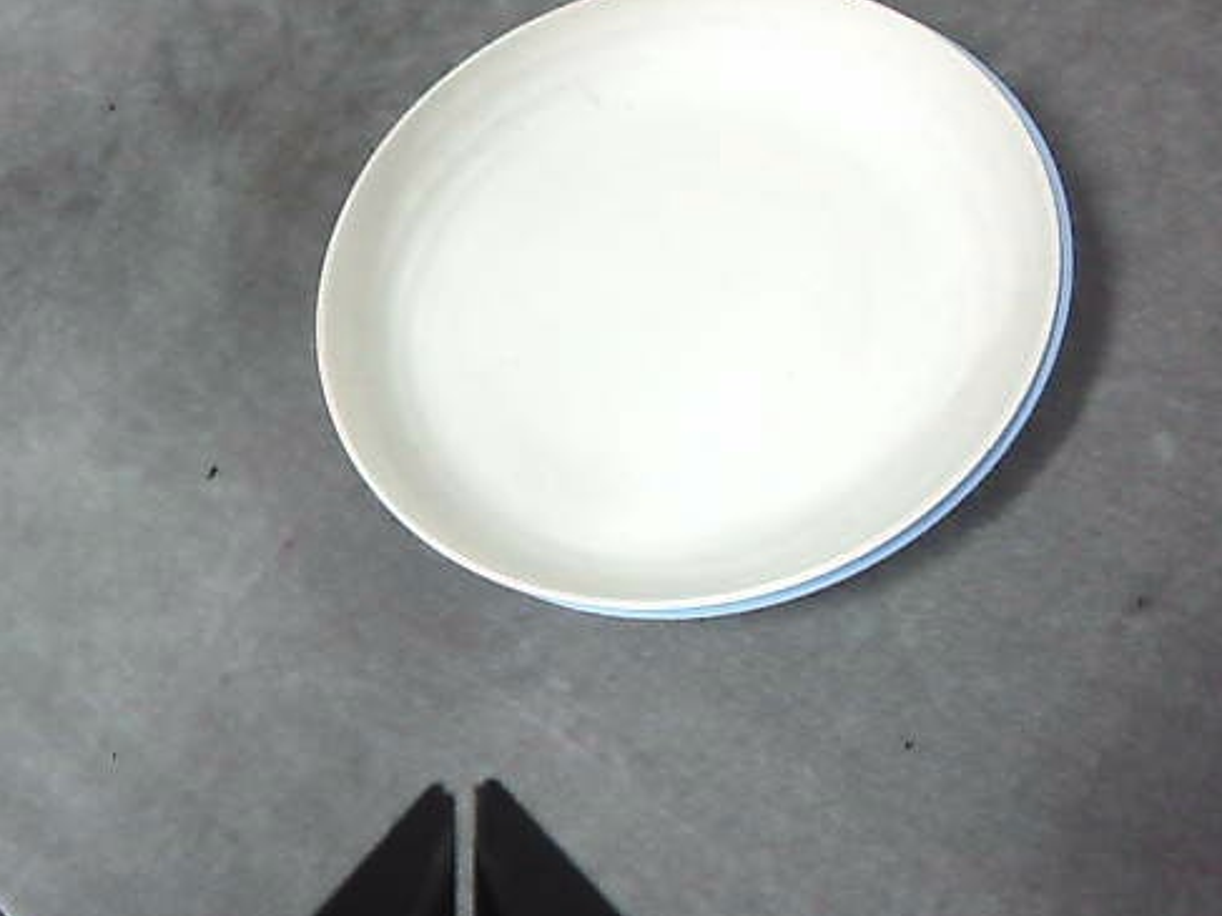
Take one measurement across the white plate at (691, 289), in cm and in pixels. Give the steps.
Actual size ≈ 21.0 cm
Edges: (319, 297), (1070, 297)
Apparent size = 1070 - 319 = 751 px
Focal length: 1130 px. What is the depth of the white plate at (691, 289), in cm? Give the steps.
Depth = focal length · actual size / apparent size = 1130 · 21.0 / 751 = 31.6 cm
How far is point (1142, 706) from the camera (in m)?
0.269
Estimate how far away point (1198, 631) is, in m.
0.270
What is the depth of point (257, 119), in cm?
43.3
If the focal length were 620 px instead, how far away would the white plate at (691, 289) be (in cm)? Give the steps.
Depth = focal length · actual size / apparent size = 620 · 21.0 / 751 = 17.3 cm
